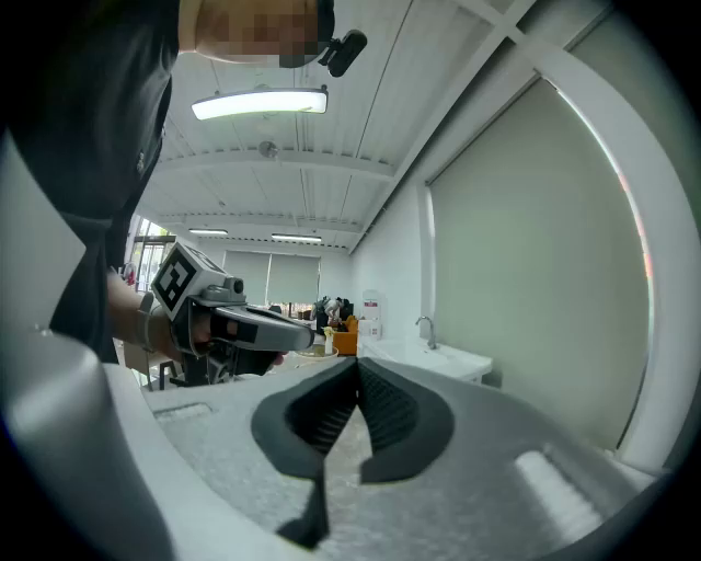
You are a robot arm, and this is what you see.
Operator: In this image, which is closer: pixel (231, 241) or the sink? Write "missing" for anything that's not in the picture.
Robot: the sink
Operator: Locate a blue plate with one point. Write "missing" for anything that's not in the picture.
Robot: missing
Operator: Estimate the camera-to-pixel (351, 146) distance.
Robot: 1.72 m
